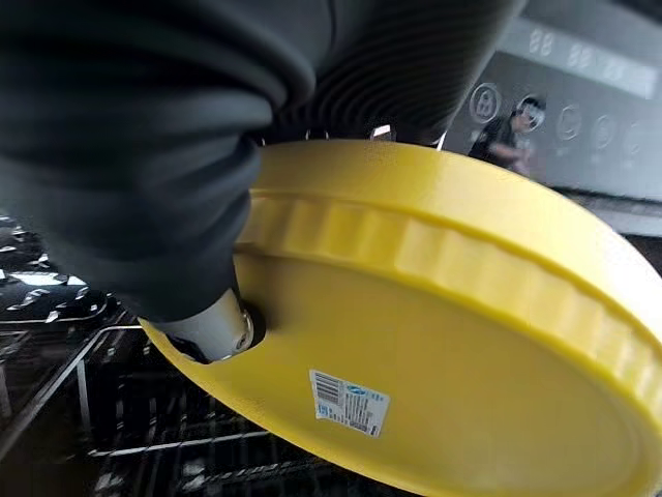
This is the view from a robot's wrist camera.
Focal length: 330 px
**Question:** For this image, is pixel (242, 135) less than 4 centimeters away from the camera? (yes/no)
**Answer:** no

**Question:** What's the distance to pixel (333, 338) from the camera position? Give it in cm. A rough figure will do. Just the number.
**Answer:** 11

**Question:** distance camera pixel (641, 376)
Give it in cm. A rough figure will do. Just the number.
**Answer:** 7

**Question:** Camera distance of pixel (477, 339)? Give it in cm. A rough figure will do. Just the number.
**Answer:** 9

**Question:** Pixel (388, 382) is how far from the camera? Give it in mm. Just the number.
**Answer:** 123

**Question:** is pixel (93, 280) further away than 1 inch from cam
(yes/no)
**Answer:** yes

